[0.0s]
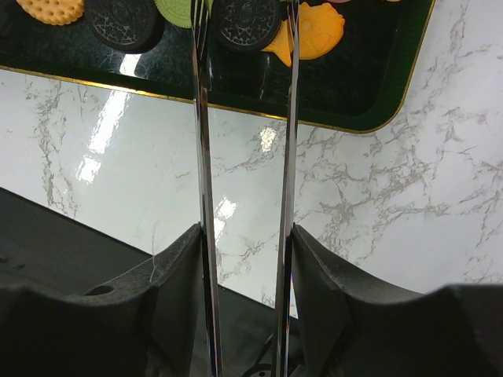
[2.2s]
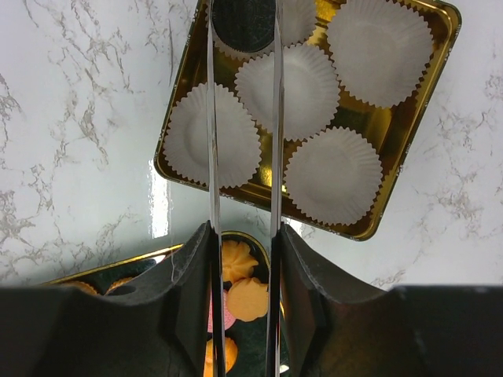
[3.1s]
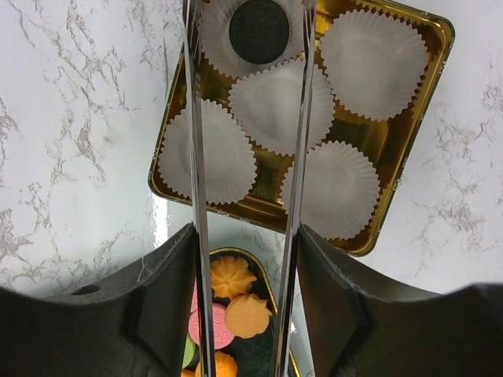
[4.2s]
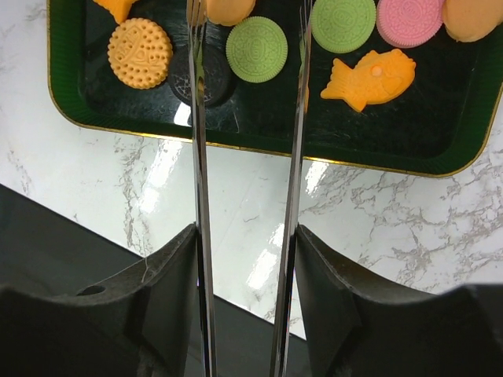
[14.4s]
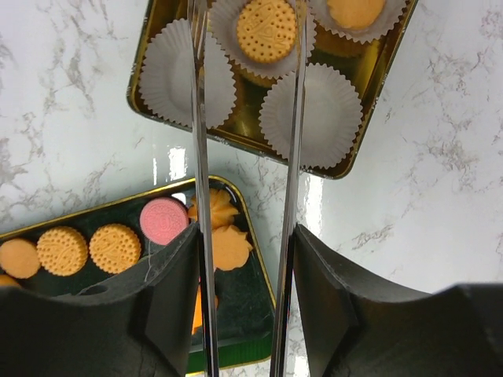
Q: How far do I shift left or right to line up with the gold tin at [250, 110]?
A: 0.003 meters right
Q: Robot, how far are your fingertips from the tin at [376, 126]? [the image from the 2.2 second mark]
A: 0.156 meters
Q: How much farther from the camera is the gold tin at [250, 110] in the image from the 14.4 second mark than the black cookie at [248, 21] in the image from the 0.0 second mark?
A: 0.042 meters
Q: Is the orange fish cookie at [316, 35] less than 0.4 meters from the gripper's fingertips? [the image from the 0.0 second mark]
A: yes
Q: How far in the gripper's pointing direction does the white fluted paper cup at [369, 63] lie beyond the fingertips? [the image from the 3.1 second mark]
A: 0.136 meters
